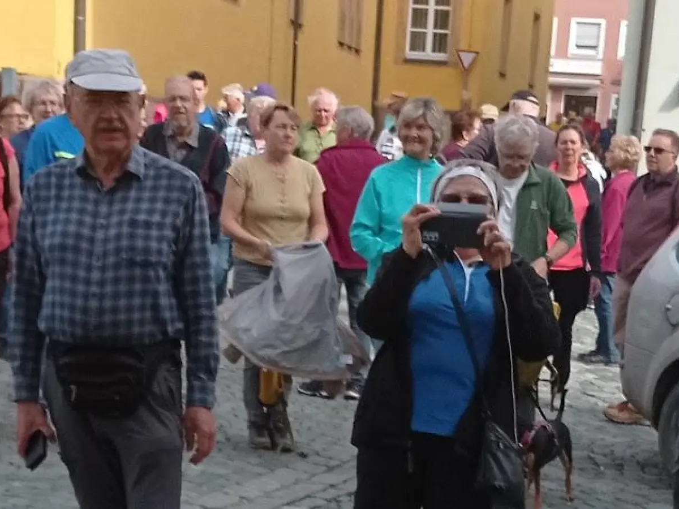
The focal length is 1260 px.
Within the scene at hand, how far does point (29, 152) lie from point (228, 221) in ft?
3.89

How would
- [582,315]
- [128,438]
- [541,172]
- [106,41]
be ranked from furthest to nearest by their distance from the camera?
[106,41], [582,315], [541,172], [128,438]

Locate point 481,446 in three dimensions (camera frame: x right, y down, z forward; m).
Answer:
(0.45, 0.60, 3.96)

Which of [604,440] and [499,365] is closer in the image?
[499,365]

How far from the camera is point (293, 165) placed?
724cm

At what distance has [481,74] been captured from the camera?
35.4 metres

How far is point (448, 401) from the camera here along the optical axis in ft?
13.1

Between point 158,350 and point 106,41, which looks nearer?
point 158,350

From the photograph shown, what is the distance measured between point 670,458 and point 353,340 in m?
1.78

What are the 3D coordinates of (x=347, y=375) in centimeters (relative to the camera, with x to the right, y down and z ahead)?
(4, 63, 661)

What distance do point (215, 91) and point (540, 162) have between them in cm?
1277

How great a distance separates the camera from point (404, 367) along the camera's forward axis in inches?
159

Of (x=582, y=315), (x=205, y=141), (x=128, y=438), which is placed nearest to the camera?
(x=128, y=438)

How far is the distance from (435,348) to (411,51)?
32642 millimetres

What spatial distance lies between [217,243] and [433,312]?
15.6 feet

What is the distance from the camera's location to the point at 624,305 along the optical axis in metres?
8.99

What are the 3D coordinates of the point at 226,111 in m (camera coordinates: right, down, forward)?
(-1.25, -1.58, 13.99)

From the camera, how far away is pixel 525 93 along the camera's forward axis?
10.6m

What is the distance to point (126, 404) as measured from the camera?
3489 mm

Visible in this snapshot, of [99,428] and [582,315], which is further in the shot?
[582,315]

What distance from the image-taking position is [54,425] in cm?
370

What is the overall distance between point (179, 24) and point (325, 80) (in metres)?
9.44

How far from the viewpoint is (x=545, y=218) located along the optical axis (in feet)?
20.7
